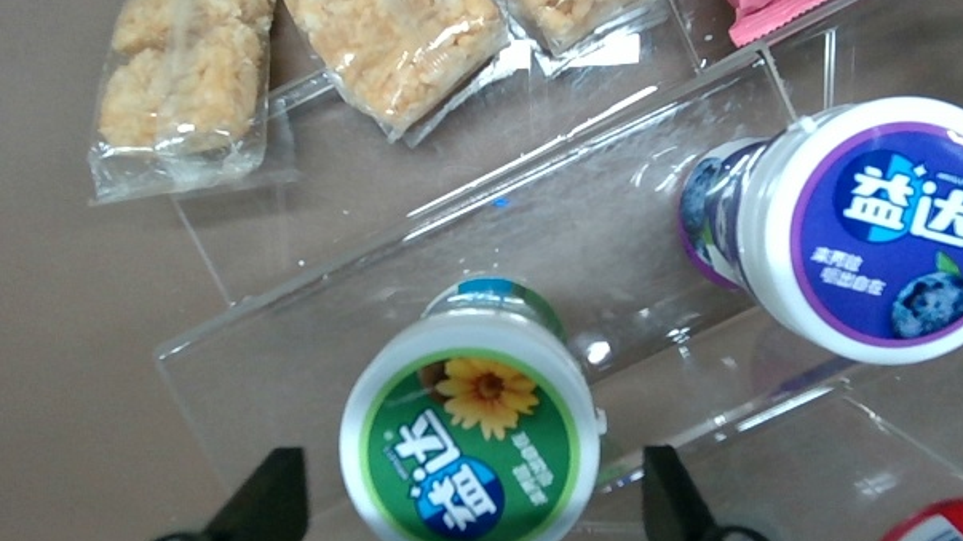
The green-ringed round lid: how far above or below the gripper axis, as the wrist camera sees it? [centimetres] Up 1.8 centimeters
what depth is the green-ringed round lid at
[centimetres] 12.5 centimeters
